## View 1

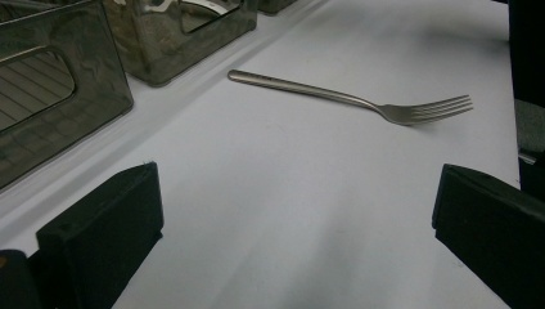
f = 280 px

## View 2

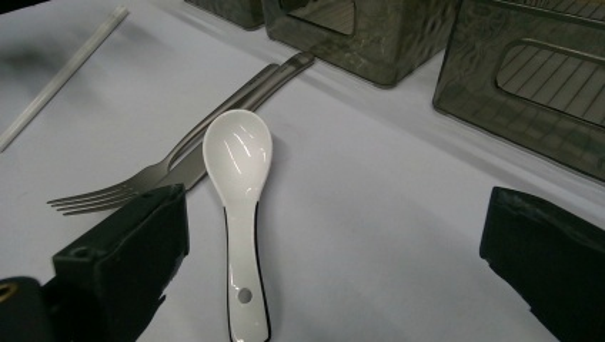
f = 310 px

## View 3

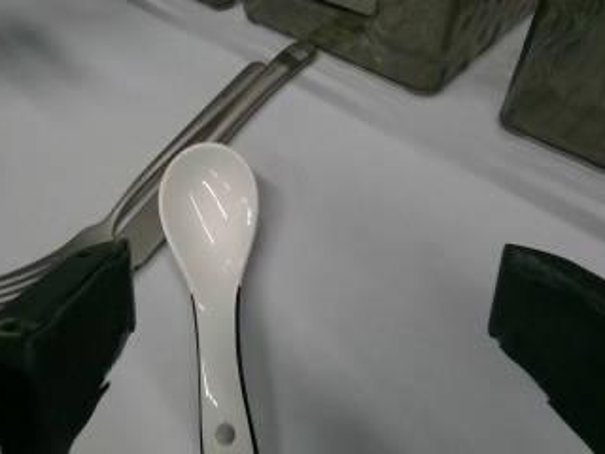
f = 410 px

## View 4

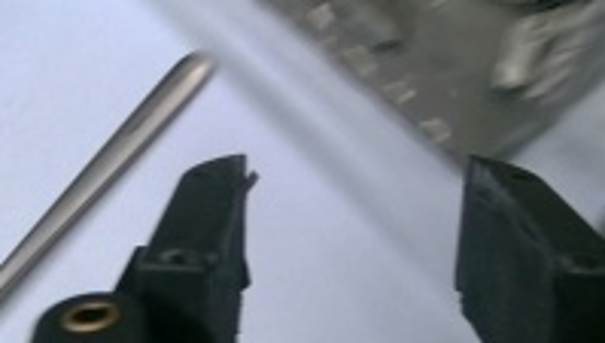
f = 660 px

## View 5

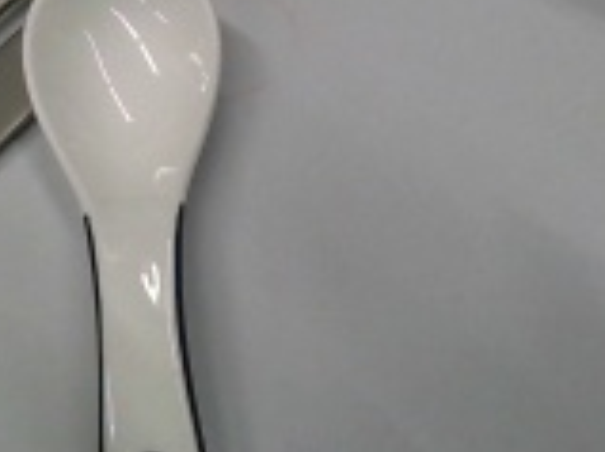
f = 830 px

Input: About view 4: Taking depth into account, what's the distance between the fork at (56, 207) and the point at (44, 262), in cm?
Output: 1.8
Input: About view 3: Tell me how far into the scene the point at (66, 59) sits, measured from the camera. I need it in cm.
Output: 27.9
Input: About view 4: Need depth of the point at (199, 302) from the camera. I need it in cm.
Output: 7.1
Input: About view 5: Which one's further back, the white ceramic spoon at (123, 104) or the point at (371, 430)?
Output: white ceramic spoon at (123, 104)
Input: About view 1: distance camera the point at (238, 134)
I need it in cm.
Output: 20.0
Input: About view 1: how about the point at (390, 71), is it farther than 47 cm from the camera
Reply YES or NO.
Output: NO.
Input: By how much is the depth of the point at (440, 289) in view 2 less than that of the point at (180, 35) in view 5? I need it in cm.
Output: 3.5
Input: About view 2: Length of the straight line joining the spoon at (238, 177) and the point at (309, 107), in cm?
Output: 8.4
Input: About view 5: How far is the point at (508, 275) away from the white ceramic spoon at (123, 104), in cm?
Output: 8.1
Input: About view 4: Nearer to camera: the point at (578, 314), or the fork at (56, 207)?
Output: point at (578, 314)
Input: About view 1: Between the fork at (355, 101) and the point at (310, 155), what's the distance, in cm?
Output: 7.4
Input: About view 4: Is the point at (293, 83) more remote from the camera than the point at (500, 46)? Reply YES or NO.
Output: YES.
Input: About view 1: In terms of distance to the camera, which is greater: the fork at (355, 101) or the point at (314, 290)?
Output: fork at (355, 101)
